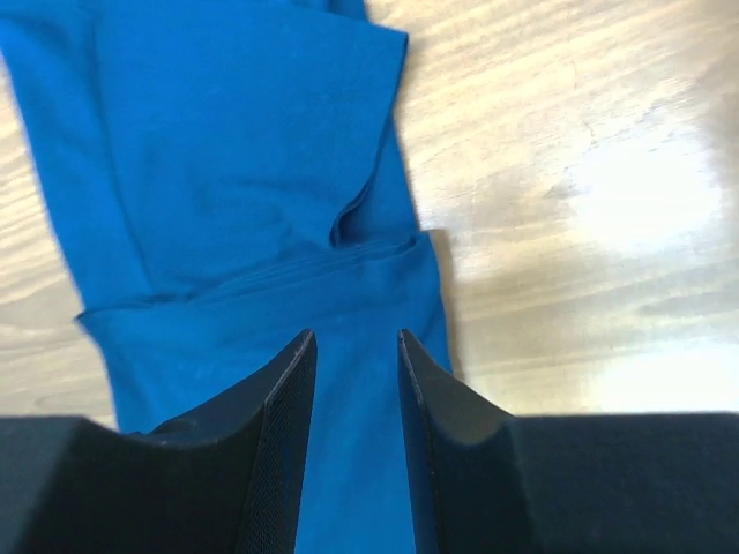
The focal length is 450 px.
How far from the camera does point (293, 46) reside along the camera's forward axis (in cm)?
22.7

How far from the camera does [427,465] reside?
66 millimetres

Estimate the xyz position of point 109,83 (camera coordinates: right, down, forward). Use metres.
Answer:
(-0.161, -0.120, 0.274)

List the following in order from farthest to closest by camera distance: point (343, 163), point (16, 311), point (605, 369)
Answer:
point (16, 311) > point (343, 163) > point (605, 369)

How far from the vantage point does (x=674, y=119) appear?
18.0 centimetres

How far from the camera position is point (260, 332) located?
9.68 inches

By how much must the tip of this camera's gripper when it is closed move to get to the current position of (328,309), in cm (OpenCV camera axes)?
(-1.7, -0.4, 8.3)

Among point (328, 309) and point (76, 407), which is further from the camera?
point (76, 407)

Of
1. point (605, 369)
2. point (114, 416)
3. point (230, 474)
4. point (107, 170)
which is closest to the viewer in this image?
point (230, 474)

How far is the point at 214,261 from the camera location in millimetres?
258

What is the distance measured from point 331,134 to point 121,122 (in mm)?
144

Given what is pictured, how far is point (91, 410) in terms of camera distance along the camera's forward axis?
320 millimetres

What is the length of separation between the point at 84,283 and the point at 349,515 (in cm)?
22.5

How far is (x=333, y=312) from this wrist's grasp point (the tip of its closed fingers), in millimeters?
85

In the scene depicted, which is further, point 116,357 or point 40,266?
point 40,266

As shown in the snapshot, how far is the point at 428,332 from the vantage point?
221 mm

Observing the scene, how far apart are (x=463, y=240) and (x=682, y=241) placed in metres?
0.090

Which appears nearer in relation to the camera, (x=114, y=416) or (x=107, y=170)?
(x=107, y=170)

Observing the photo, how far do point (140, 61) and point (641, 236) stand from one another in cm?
28.4

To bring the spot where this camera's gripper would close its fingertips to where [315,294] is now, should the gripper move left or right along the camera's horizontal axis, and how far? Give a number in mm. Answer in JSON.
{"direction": "left", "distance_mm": 23}

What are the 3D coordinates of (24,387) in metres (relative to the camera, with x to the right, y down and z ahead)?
(-0.267, 0.083, 0.344)

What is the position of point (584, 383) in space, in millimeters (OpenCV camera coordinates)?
(96, 47, 204)

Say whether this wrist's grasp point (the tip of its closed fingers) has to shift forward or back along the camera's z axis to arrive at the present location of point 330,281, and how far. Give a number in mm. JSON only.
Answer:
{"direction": "forward", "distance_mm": 78}

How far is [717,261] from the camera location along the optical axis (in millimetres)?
181

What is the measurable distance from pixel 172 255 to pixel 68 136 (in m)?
0.112

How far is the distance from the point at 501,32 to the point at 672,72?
7.1cm

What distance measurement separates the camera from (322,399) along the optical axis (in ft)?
0.799
